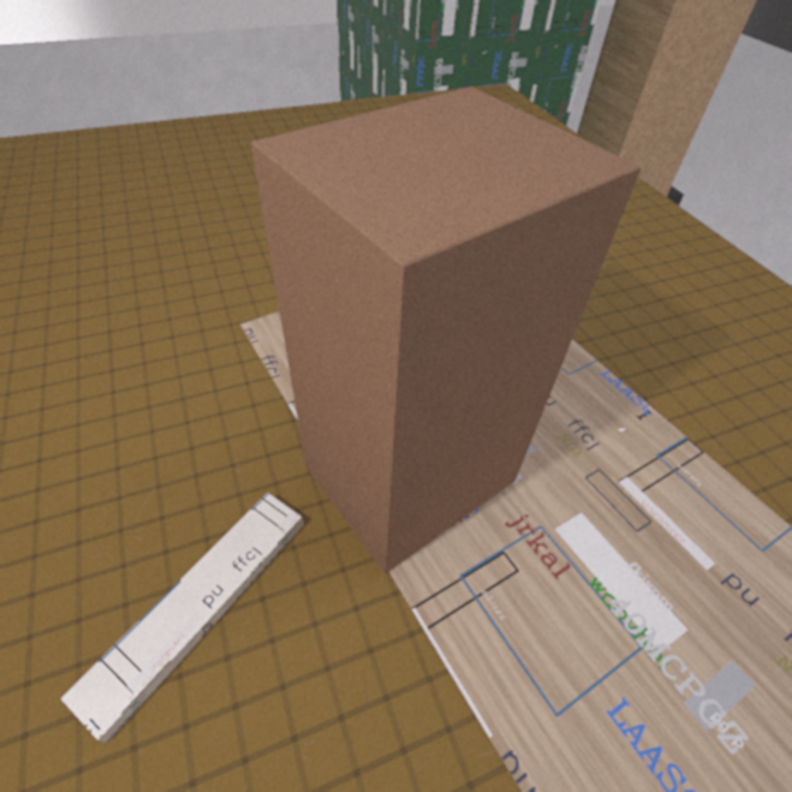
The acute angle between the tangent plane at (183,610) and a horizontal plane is 0°.
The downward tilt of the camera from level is 49°.
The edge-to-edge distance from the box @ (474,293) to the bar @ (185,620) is 27 mm.
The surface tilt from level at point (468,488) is 90°.
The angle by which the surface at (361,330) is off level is 90°.
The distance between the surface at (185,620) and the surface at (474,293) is 275 mm.
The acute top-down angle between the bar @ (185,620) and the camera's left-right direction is 55°.
